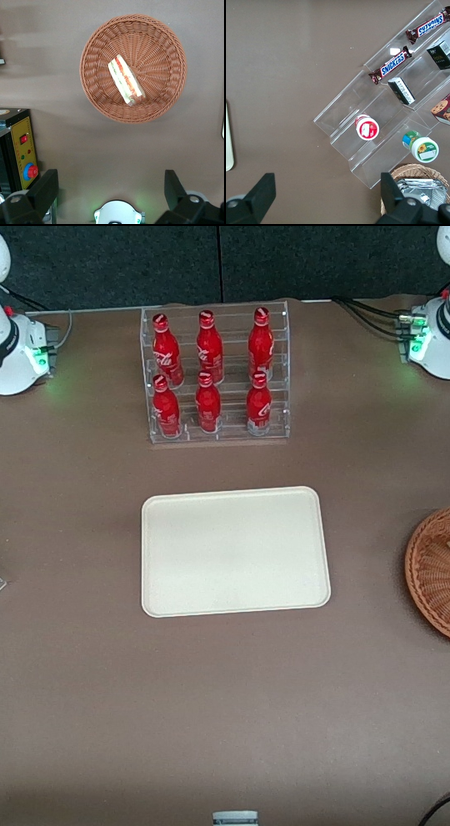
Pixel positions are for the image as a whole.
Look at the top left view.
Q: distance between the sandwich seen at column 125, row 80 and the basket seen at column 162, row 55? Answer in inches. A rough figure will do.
6 in
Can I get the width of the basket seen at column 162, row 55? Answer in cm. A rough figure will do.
29 cm
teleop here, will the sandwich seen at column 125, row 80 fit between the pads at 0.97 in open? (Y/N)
N
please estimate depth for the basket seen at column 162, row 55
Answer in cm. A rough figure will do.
52 cm
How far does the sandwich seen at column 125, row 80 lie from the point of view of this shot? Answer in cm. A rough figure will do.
46 cm
